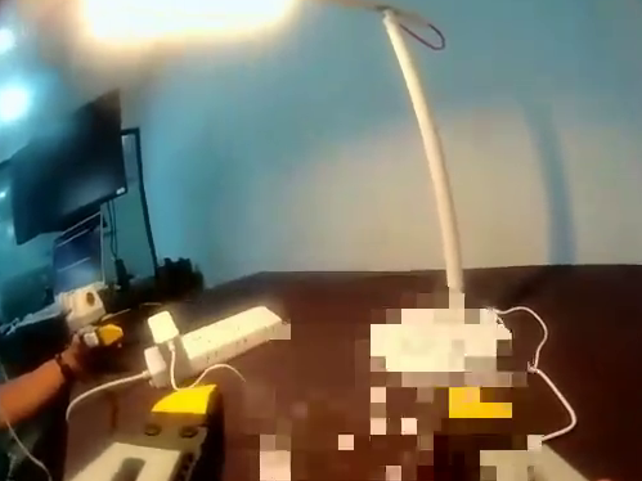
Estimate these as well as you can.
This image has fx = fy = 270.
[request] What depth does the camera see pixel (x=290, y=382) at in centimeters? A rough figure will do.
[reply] about 24 centimetres
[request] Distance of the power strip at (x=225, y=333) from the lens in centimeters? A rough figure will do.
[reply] about 34 centimetres
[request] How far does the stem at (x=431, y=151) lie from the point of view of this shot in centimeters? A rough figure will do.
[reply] about 25 centimetres
